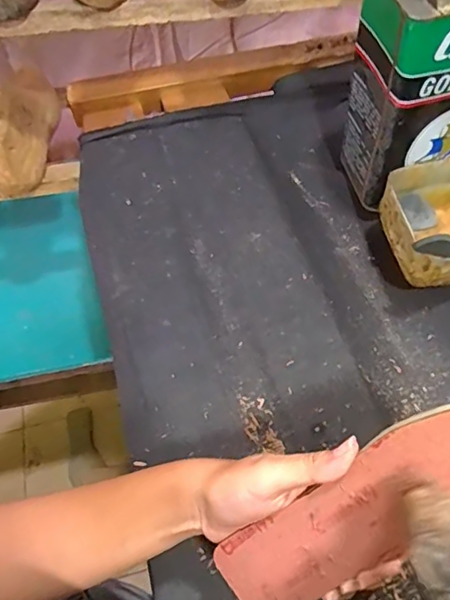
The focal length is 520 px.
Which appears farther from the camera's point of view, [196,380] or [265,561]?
[196,380]

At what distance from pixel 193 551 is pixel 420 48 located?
0.45 meters

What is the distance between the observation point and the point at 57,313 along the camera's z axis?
0.86 meters

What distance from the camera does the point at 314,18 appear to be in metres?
1.08

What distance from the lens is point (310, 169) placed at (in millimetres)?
682

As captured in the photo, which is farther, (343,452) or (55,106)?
(55,106)

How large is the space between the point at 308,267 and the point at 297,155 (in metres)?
0.20

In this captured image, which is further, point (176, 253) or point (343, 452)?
point (176, 253)

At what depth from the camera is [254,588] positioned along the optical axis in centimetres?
31.0

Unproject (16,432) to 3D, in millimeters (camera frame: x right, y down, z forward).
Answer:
(-523, 336, 1374)

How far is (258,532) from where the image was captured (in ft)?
0.98

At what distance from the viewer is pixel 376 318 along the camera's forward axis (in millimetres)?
552

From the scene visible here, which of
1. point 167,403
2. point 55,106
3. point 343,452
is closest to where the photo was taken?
point 343,452

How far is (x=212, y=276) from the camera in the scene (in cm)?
56.1

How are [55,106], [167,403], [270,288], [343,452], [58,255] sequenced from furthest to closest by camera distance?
1. [58,255]
2. [55,106]
3. [270,288]
4. [167,403]
5. [343,452]

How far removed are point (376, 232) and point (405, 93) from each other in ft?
0.60

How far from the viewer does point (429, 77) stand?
43.8 cm

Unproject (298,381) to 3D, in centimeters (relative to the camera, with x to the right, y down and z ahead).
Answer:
(7.0, 7.7, 48.3)

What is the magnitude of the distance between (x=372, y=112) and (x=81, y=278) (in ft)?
1.83

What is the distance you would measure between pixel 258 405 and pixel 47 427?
41.56 inches

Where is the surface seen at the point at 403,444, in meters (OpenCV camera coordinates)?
(0.084, 0.067, 0.236)

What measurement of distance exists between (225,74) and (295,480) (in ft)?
2.02

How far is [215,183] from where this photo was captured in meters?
0.62
